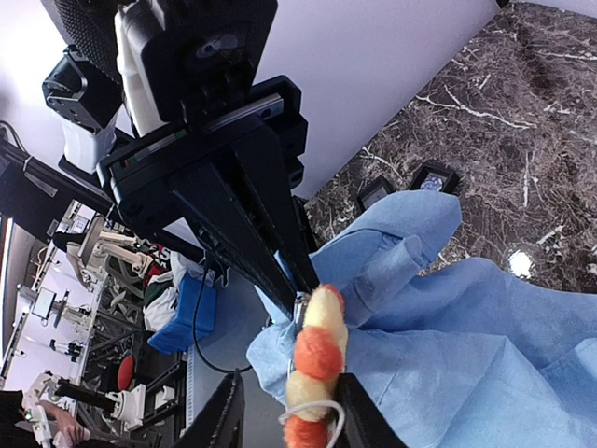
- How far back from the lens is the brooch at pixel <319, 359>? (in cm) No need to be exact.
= 8
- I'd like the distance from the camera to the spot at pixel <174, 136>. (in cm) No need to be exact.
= 12
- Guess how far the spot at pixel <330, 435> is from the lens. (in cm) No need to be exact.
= 8
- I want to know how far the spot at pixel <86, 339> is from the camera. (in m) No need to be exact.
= 2.79
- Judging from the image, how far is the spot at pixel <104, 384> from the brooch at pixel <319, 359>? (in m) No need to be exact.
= 3.72
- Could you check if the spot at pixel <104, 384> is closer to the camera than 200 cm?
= No.
